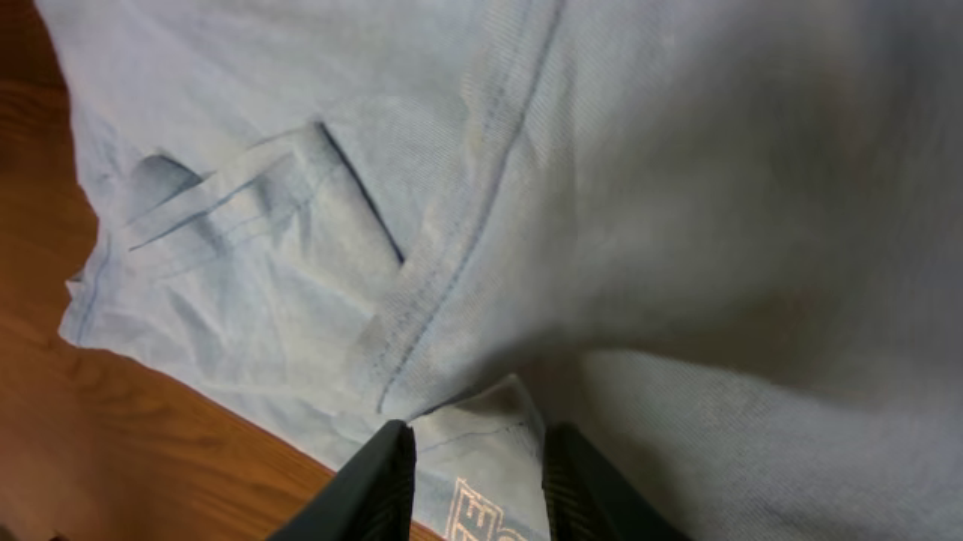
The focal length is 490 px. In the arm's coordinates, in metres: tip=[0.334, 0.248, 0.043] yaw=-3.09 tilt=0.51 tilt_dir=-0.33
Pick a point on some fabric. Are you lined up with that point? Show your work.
Fabric: pixel (489, 218)
Where the gripper would land: (558, 355)
Offset right in the image ≈ -0.020 m
Offset up in the image ≈ 0.038 m
Image right, in the arm's axes = (cos(yaw), sin(yaw)) = (cos(-3.09), sin(-3.09)) = (-0.999, -0.052)
Image up, in the arm's axes = (-sin(yaw), cos(yaw)) = (0.052, -0.999)
Move = offset right × image right + offset up × image up = -0.020 × (-0.999, -0.052) + 0.038 × (0.052, -0.999) = (0.022, -0.037) m
Target = tip + move = (0.334, 0.248) + (0.022, -0.037) = (0.356, 0.211) m
Distance to move = √(0.022² + (-0.037)²) = 0.043 m
Lined up (within 0.02 m)? 0.043 ≥ 0.02, so no
